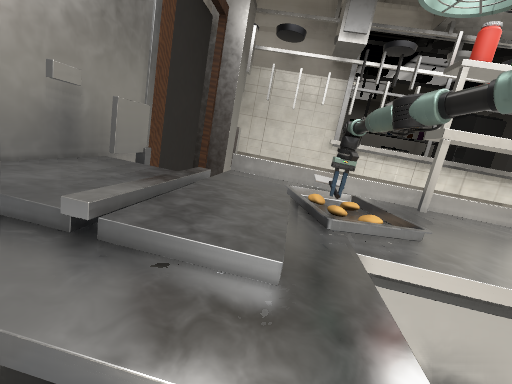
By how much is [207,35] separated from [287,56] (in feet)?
4.26

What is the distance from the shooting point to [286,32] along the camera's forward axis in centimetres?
269.8

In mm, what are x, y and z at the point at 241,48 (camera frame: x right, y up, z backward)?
(-144, 1420, -2510)

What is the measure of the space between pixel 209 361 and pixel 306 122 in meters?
3.36

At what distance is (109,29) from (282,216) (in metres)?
0.88

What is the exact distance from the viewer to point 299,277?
0.43 metres

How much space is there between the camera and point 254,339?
0.28m

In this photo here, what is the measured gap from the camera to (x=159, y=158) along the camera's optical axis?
1.94m

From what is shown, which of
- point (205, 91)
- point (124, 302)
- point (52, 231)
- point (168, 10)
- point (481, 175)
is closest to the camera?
point (124, 302)

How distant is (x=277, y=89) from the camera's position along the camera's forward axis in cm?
333.1

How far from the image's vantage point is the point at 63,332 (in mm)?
242

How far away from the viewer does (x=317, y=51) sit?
3270 mm

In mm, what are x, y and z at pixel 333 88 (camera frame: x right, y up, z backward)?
(985, 1316, -3225)

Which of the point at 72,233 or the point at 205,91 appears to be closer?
the point at 72,233

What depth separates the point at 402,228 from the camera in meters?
0.73

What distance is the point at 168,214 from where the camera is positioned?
0.49m

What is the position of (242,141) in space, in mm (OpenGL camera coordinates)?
(-187, 701, -3520)

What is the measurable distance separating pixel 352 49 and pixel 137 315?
3196 mm

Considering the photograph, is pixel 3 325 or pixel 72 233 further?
pixel 72 233

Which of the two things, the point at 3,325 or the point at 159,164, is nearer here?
the point at 3,325

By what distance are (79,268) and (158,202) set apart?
22.5cm

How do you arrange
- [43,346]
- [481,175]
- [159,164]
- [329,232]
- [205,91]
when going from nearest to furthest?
[43,346]
[329,232]
[159,164]
[205,91]
[481,175]

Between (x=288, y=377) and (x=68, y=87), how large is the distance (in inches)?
37.21
